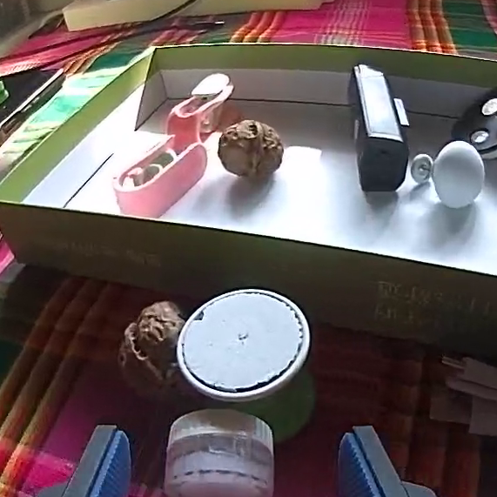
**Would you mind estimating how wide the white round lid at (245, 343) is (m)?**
About 0.034 meters.

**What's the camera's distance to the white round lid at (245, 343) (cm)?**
About 13.4 centimeters.

